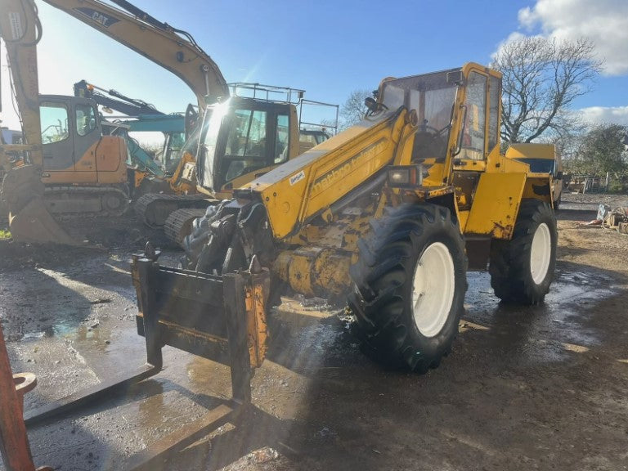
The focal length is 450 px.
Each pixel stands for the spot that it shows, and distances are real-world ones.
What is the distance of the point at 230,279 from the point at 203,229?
179 centimetres

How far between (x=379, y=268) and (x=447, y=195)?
1491mm

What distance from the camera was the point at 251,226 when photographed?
372cm

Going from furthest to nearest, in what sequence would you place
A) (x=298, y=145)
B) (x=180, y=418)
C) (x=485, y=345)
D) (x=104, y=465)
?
(x=298, y=145) > (x=485, y=345) > (x=180, y=418) > (x=104, y=465)

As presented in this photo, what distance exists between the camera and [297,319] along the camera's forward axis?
527cm

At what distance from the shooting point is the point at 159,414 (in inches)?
128

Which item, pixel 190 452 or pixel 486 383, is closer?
pixel 190 452

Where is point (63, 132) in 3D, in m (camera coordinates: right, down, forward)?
(-6.06, -2.50, 10.95)

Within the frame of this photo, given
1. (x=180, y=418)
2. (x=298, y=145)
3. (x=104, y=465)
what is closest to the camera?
(x=104, y=465)

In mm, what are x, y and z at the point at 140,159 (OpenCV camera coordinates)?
(-6079, -2676, 15834)

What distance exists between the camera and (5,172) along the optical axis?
35.6ft

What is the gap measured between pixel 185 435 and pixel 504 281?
14.9 ft

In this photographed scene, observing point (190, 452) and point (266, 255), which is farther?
point (266, 255)

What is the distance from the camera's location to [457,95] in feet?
15.6

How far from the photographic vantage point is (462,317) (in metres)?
5.45

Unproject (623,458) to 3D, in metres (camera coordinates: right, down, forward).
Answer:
(1.89, 1.36, 2.77)

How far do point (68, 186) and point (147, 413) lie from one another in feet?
31.5

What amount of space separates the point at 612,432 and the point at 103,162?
38.3 ft

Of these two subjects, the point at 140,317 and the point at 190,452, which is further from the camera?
the point at 140,317

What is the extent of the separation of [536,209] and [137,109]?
1766 cm

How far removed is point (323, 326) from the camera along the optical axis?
504 centimetres

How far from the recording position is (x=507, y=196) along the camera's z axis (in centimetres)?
538

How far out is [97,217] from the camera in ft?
38.2
